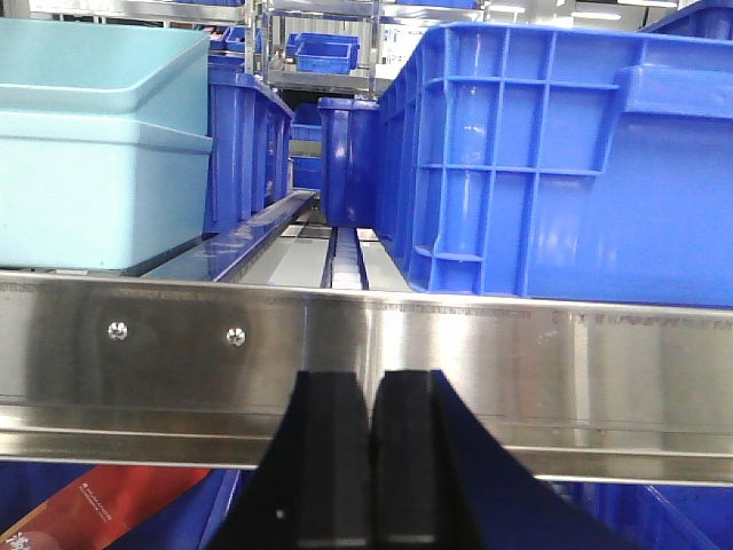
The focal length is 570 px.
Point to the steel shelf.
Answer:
[481, 345]

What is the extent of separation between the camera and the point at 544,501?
72mm

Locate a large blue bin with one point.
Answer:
(550,148)

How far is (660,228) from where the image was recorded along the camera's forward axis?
34.8 centimetres

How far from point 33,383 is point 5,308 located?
38mm

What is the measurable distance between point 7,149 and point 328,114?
479mm

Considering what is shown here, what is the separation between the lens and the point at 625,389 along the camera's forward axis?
0.950 ft

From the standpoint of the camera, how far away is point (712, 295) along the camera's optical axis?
359 mm

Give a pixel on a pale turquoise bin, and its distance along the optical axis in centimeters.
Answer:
(96, 148), 36.8 centimeters

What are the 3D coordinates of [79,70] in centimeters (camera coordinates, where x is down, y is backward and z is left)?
(-18.3, -56.2, 28.3)

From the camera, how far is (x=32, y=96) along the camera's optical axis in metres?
0.35

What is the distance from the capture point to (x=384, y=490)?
0.264ft

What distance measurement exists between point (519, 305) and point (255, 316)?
12.9 cm

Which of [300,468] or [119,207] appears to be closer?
[300,468]

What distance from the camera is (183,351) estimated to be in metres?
0.28

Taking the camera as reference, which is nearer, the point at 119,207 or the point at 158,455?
the point at 158,455

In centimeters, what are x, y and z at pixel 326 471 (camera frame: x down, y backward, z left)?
(3.1, -8.1, 0.6)

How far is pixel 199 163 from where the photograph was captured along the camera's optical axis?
55.6 cm

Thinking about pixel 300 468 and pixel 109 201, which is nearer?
pixel 300 468

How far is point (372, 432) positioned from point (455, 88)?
10.86 inches
